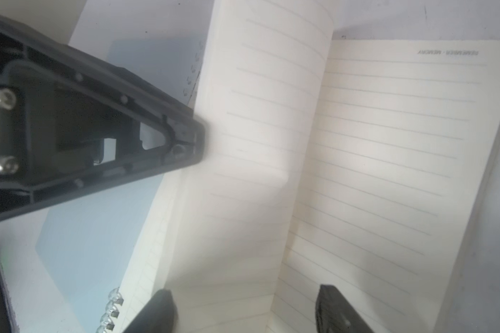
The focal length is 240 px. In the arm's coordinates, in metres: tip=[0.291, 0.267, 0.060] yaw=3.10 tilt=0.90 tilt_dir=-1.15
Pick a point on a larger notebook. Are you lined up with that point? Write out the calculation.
Larger notebook: at (333, 188)
Spot straight below the gripper: (263, 280)
Error right in the picture ≈ 0.038 m
Error up in the picture ≈ 0.044 m
Picture right, in the arm's axes = (cos(yaw), sin(yaw)) = (cos(3.10), sin(3.10)) = (-0.999, 0.042)
Picture up, in the arm's axes = (-sin(yaw), cos(yaw)) = (-0.042, -0.999)
Move = error right × picture right + error up × picture up = 0.038 × (-0.999, 0.042) + 0.044 × (-0.042, -0.999) = (-0.040, -0.042) m
Target = tip + move = (0.291, 0.267) + (-0.040, -0.042) = (0.251, 0.225) m
Distance to move = √((-0.040)² + (-0.042)²) = 0.058 m
Lined up (within 0.02 m)? 0.058 ≥ 0.02, so no
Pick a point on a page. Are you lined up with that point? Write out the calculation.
Page: at (412, 100)
Spot straight below the gripper: (263, 280)
Error right in the picture ≈ 0.078 m
Error up in the picture ≈ 0.080 m
Picture right, in the arm's axes = (cos(yaw), sin(yaw)) = (cos(3.10), sin(3.10)) = (-0.999, 0.042)
Picture up, in the arm's axes = (-sin(yaw), cos(yaw)) = (-0.042, -0.999)
Move = error right × picture right + error up × picture up = 0.078 × (-0.999, 0.042) + 0.080 × (-0.042, -0.999) = (-0.081, -0.077) m
Target = tip + move = (0.291, 0.267) + (-0.081, -0.077) = (0.210, 0.190) m
Distance to move = √((-0.081)² + (-0.077)²) = 0.112 m
Lined up (within 0.02 m)? 0.112 ≥ 0.02, so no
